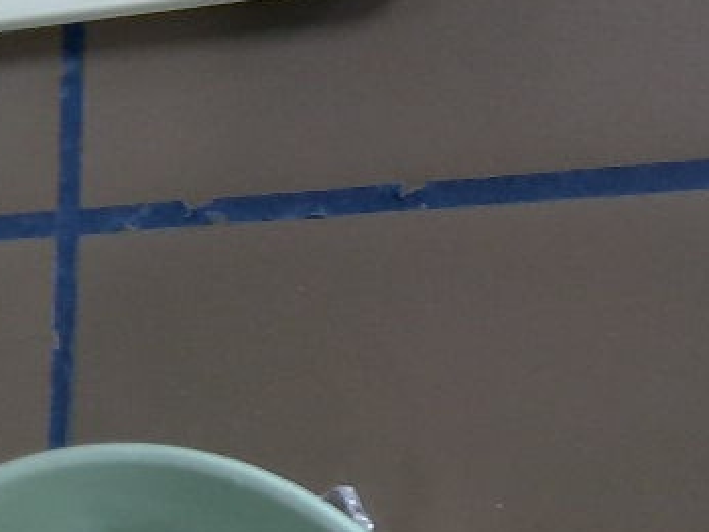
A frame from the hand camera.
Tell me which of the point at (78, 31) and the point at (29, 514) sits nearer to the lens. the point at (29, 514)
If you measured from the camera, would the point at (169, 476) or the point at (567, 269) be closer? the point at (169, 476)
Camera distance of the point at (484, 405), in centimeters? 30.8 cm
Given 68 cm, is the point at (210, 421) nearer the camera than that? yes
